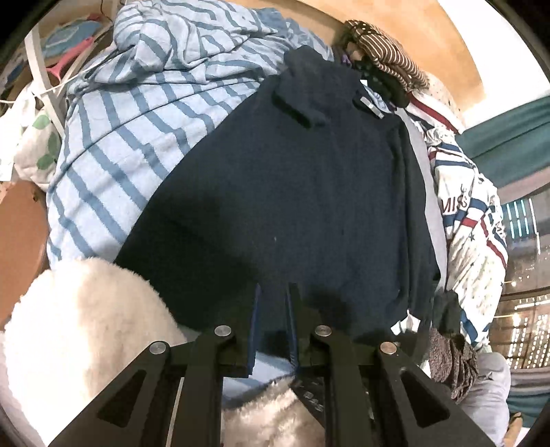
> What's the depth to the striped bedding @ (113, 144) in centimeters?
~18.4 cm
> What's the depth to pixel (141, 250) in centimeters?
~18.6 cm
> What's the depth to pixel (385, 162) in centimeters?
~40.6 cm
